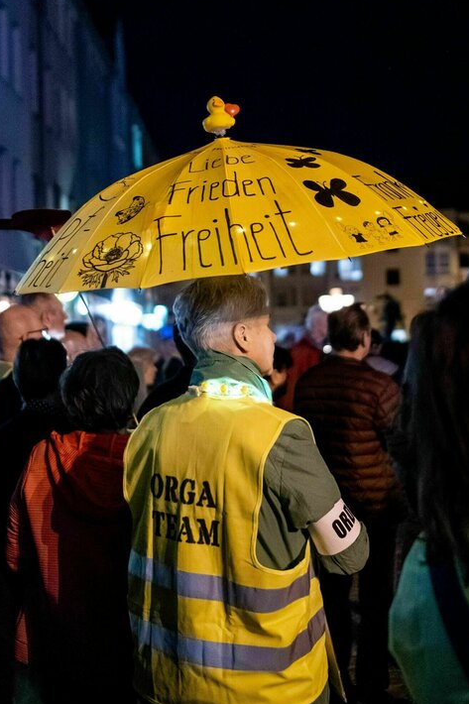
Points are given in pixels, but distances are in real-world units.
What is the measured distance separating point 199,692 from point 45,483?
1144mm

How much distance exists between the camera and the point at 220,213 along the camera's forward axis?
339 cm

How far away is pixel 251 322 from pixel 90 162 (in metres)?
35.5

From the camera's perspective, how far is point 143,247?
135 inches

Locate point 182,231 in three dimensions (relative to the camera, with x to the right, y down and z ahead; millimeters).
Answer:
(-185, -433, 3411)

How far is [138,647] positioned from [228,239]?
1383 mm

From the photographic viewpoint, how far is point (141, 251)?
3411 millimetres

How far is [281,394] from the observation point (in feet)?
25.1

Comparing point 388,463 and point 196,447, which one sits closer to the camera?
point 196,447

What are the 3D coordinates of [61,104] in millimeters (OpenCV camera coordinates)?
(-5605, -8036, 30641)

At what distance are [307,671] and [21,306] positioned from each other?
408 centimetres

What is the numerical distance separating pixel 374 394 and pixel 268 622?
2.75 meters

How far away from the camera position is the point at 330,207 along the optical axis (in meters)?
3.54

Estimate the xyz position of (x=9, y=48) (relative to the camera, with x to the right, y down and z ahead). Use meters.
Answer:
(-5.62, -7.58, 23.48)

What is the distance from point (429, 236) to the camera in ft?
12.3

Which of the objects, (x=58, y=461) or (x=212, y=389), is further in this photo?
(x=58, y=461)

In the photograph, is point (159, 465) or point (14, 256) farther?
point (14, 256)

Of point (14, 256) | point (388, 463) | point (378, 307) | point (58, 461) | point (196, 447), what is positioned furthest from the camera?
point (378, 307)

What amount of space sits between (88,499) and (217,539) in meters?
0.86

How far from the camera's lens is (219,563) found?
9.06 feet

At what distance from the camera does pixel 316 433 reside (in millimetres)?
5439

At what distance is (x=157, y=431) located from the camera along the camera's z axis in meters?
2.96

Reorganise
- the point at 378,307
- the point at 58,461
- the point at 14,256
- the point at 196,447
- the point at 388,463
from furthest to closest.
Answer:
the point at 378,307, the point at 14,256, the point at 388,463, the point at 58,461, the point at 196,447
